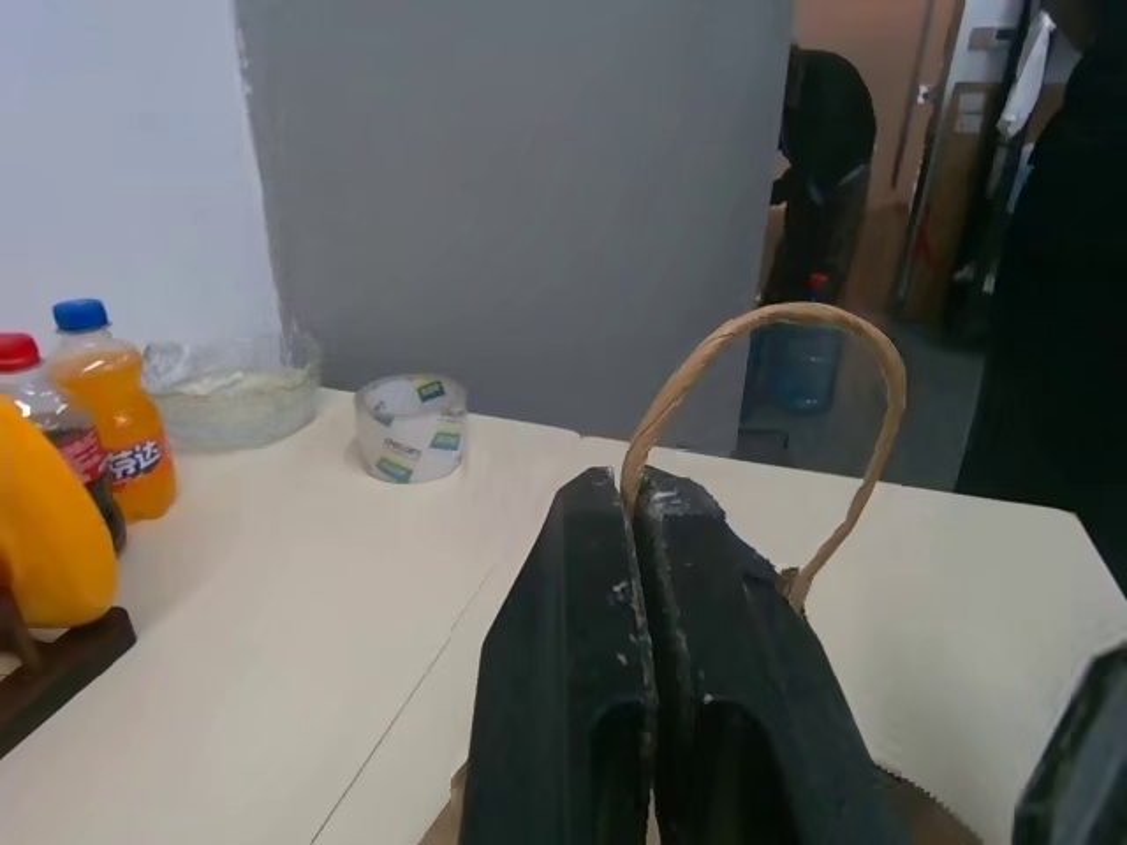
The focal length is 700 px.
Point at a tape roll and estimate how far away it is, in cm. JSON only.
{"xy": [409, 428], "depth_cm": 53.0}
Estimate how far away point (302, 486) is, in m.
0.54
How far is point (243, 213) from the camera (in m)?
0.71
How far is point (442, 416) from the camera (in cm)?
54.0
